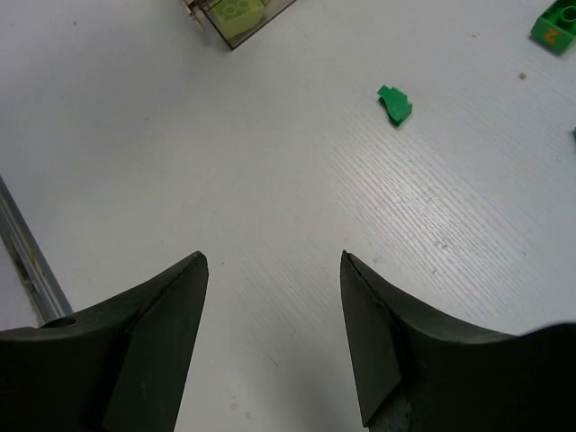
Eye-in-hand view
**Figure out whether the green fragment located at (394, 101) lies left or right of the hand.**
right

**Tool tip moves 8.6 centimetres along its heading. Still short of the green fragment located at (394, 101) afterwards? (Y/N)**
Y

